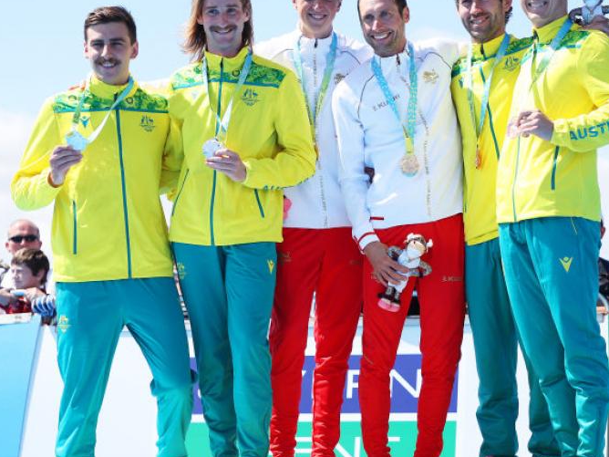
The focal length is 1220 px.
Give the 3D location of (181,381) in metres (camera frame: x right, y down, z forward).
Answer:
(-0.54, 0.68, 5.42)

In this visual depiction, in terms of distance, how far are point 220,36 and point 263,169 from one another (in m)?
0.67

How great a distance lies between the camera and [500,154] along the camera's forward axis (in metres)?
5.31

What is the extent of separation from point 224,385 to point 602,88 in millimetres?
2067

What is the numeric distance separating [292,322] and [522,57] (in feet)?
5.08

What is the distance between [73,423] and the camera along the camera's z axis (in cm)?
530

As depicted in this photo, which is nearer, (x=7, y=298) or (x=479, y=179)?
(x=479, y=179)

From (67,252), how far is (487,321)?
185 centimetres

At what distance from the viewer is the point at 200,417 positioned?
7.12m

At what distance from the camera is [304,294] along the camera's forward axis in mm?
5454

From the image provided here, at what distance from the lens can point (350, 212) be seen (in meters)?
5.36

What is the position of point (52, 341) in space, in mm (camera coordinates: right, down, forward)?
(-1516, 681, 7404)

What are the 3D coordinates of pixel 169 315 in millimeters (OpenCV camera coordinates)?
(-593, 380, 5372)

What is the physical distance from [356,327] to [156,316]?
34.9 inches

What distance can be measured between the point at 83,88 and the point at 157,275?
91cm

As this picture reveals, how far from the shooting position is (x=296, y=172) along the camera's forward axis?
527cm

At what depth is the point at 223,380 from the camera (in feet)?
17.7

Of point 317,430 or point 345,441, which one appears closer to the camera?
point 317,430

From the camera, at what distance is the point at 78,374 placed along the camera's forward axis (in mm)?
5316

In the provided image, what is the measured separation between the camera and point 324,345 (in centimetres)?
544
